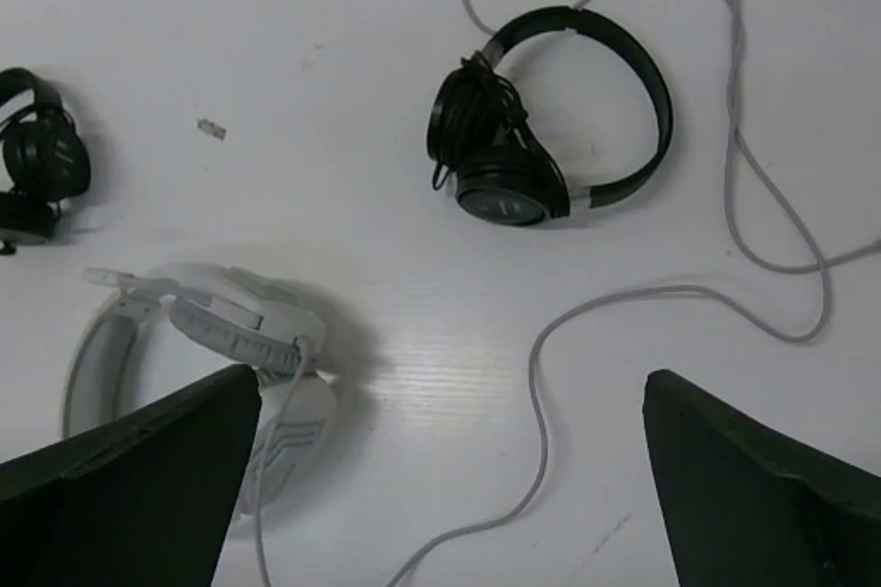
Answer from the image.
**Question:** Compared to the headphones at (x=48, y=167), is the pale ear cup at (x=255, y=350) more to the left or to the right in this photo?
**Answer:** Right.

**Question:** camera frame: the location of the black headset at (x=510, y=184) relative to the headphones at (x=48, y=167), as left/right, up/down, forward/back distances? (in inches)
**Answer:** Right by 14.4 inches / down by 1.2 inches / back by 3.6 inches.

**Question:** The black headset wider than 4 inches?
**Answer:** Yes.

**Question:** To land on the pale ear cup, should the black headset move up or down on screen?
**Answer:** Down.

